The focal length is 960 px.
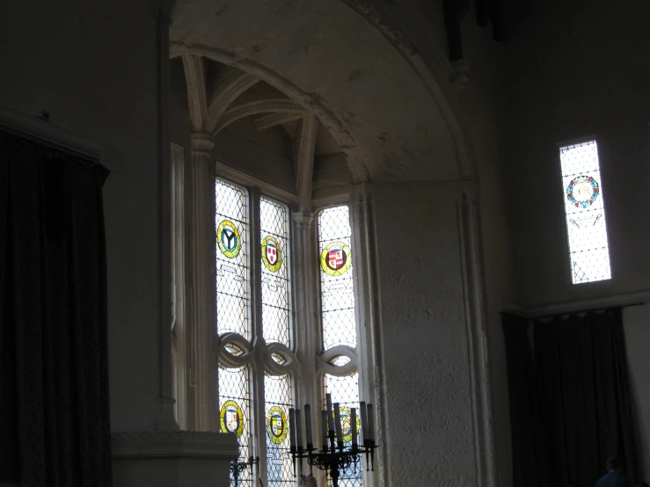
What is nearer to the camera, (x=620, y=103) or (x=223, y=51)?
(x=223, y=51)

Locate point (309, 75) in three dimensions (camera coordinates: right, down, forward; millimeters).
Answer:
(-171, -1820, 10359)

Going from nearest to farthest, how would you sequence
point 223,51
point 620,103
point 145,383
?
point 145,383 < point 223,51 < point 620,103

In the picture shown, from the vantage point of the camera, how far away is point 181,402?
11234 mm

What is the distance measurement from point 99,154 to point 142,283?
0.84m

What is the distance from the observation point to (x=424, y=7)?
10992 mm

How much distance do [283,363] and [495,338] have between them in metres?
3.44

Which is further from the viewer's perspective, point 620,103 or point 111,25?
point 620,103

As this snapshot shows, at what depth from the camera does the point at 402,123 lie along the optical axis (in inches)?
434

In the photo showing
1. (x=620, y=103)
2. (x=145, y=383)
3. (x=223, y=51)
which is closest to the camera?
(x=145, y=383)

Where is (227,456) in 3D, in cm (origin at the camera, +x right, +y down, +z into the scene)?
(-53, 116, 523)

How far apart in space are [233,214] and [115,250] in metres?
7.31

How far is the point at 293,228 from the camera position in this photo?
14.2 meters

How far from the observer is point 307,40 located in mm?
9789

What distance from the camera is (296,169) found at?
14320 millimetres

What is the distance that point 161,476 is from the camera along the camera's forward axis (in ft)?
16.5

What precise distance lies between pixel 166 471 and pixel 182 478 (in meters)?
0.10

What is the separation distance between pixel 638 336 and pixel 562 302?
1.00 metres

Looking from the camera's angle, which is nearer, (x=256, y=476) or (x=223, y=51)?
(x=223, y=51)

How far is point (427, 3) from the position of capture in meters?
11.1

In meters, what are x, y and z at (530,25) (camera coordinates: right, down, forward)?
(2.71, -2.87, 12.64)

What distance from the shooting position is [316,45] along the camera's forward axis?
988 centimetres

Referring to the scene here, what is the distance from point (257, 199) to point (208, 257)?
172 cm
